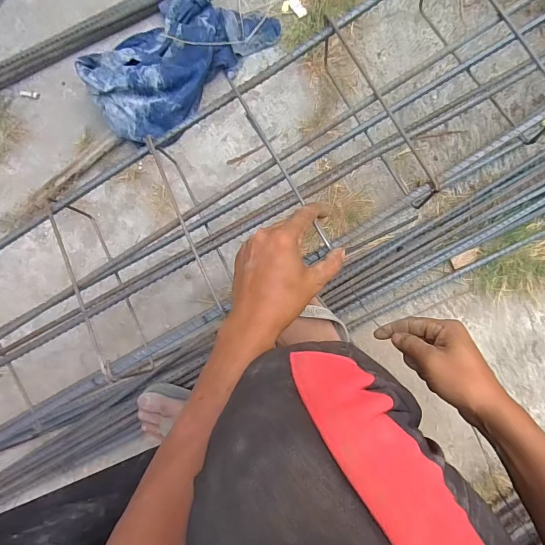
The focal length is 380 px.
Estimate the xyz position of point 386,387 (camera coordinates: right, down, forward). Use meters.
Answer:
(0.059, 0.059, 0.187)

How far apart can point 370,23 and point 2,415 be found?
96.3cm

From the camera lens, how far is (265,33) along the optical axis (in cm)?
67.7

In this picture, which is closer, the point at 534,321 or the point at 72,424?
the point at 534,321

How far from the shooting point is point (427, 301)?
60.6 centimetres

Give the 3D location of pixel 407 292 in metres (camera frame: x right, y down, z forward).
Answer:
(0.229, 0.036, 0.615)

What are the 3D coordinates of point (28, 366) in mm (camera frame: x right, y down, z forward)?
(-443, 175, 712)

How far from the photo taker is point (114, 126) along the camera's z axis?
0.671m

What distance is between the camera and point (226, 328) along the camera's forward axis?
35.6 centimetres

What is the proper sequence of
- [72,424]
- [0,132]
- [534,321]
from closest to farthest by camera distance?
[534,321] < [72,424] < [0,132]

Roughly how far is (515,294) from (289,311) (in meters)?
0.439

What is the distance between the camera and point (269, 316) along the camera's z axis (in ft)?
1.135

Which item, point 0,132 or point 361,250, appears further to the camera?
point 0,132

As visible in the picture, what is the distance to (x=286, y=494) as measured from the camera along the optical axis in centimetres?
13.6

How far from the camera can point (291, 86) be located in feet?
2.232

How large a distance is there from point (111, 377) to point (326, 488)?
379 mm

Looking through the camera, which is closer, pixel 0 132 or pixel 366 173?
pixel 366 173

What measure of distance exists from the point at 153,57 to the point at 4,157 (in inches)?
13.23

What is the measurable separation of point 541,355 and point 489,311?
10.7 centimetres

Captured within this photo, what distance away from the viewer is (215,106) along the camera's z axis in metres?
0.476

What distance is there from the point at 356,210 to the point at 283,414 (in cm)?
52.6

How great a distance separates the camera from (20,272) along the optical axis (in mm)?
721

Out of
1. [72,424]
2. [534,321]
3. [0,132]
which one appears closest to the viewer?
[534,321]
